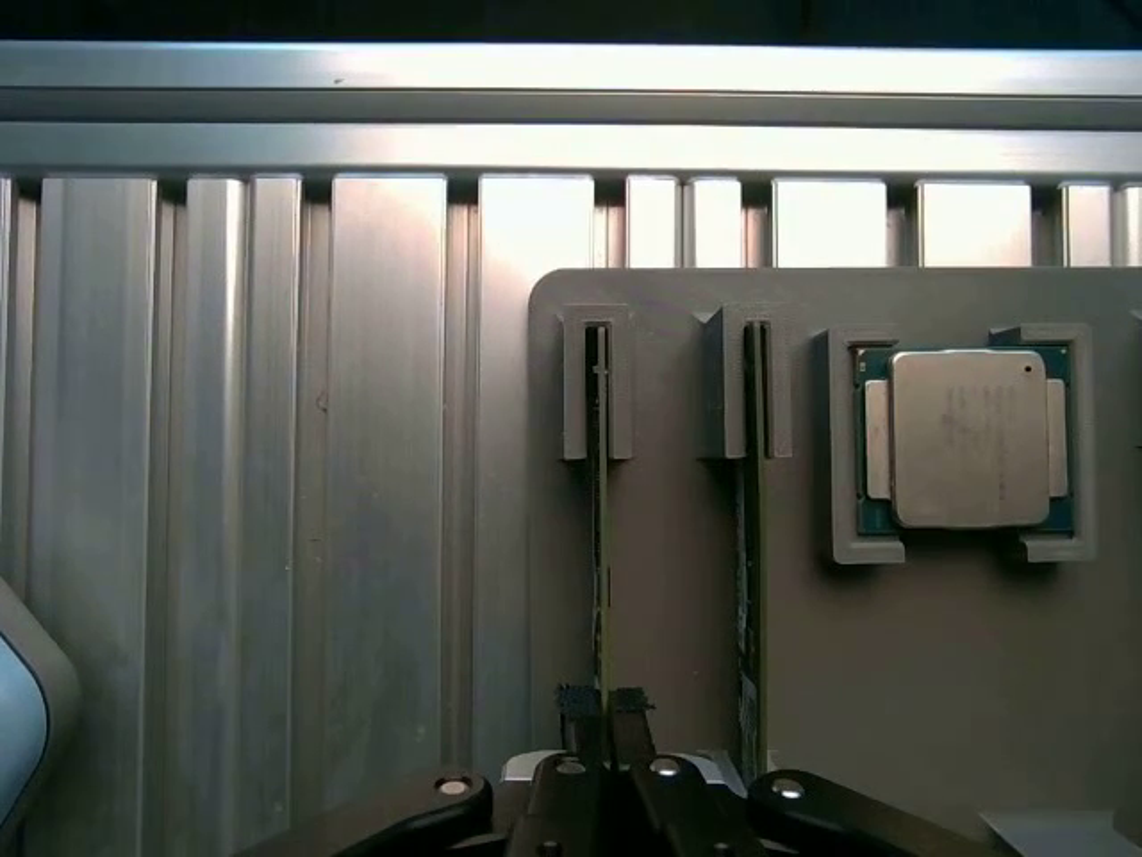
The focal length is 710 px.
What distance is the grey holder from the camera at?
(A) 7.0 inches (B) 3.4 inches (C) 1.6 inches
A
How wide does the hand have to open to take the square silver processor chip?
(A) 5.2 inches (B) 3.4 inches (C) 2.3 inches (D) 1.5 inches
D
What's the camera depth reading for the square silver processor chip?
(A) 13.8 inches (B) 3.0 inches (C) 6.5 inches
C
